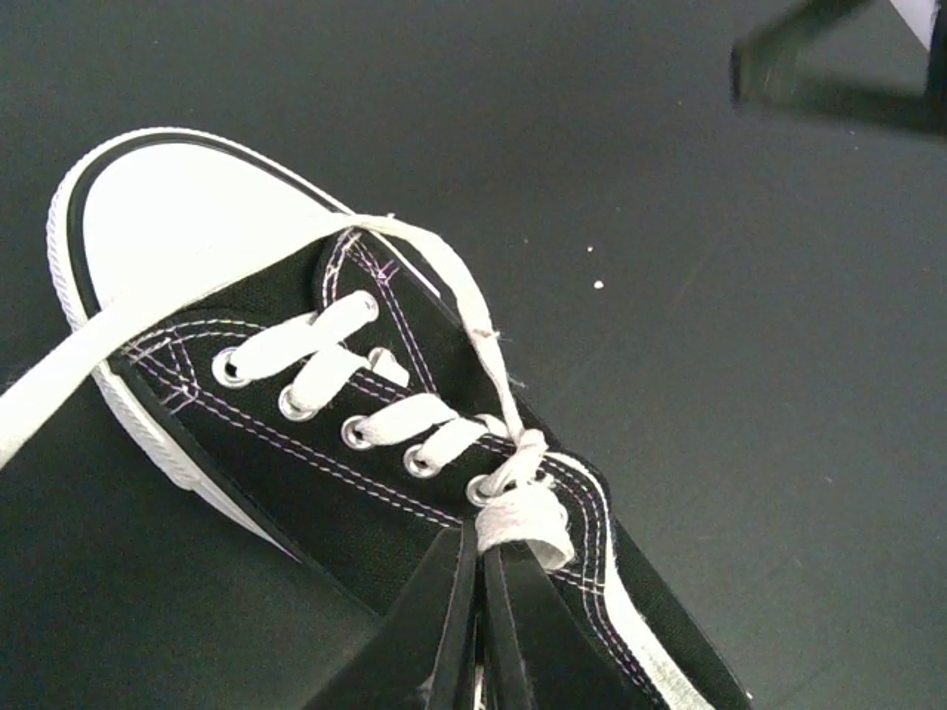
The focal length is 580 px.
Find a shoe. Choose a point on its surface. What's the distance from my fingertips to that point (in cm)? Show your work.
Where the fingertips would meet: at (477, 561), depth ≈ 9.6 cm
Shoe: at (261, 333), depth ≈ 13.8 cm
Forward = object depth - fingertip depth = 13.8 - 9.6 = 4.2 cm
Right of the fingertips ≈ -5.1 cm
Down from the fingertips ≈ -4.0 cm
Distance = √(forward² + right² + down²) = √(4.2² + (-5.1)² + (-4.0)²) = 7.7 cm
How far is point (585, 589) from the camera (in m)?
0.147
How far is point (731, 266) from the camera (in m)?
0.285
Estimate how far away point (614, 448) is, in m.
0.217
